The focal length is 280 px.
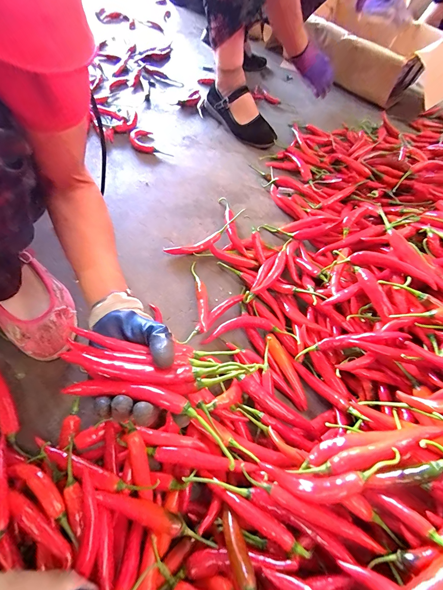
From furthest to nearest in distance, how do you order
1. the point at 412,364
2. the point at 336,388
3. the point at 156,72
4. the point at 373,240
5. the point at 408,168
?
1. the point at 156,72
2. the point at 408,168
3. the point at 373,240
4. the point at 336,388
5. the point at 412,364

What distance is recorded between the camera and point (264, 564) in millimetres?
260

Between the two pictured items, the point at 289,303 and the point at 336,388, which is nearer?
the point at 336,388

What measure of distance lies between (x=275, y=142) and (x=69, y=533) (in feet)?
2.75

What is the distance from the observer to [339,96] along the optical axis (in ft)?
3.31

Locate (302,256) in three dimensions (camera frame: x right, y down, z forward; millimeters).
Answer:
(158, -74, 548)

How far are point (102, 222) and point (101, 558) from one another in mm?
359

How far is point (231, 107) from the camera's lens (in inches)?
28.72

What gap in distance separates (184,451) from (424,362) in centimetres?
30.4

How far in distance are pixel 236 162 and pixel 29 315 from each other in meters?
0.57

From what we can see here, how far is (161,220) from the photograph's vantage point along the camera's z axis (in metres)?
0.57

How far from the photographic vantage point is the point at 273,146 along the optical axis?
0.74m

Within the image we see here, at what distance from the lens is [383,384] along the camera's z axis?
38.6 cm

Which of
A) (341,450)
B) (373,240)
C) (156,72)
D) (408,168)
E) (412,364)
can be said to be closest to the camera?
(341,450)

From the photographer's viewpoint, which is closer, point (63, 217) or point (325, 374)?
point (63, 217)

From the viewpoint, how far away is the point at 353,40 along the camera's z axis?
2.839ft

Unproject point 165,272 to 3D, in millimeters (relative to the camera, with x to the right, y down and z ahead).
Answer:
(-102, -42, 510)

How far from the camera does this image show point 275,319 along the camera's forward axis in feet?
1.52

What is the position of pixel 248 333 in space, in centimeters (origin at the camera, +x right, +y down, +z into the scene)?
(4.3, 6.3, 45.7)

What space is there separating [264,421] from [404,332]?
0.711 ft

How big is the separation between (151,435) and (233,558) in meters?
0.14

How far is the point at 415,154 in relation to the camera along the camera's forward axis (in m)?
0.70
